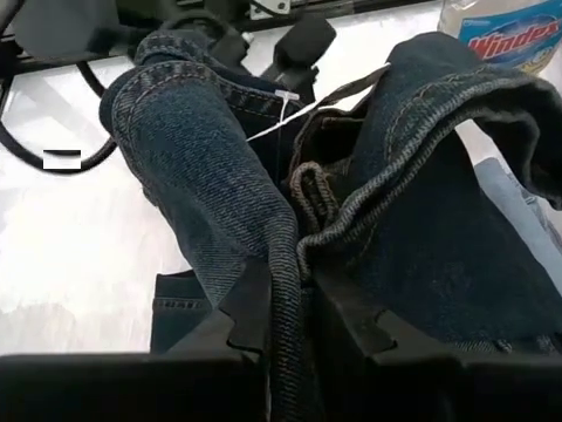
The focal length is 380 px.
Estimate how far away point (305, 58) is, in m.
0.265
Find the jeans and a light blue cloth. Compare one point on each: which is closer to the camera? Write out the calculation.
Jeans: pixel (232, 182), depth ≈ 11.0 cm
Light blue cloth: pixel (495, 181), depth ≈ 32.4 cm
Compare the depths: 11.0 < 32.4
Closer to the camera: jeans
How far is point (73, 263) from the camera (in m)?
0.437
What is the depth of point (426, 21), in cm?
43.4
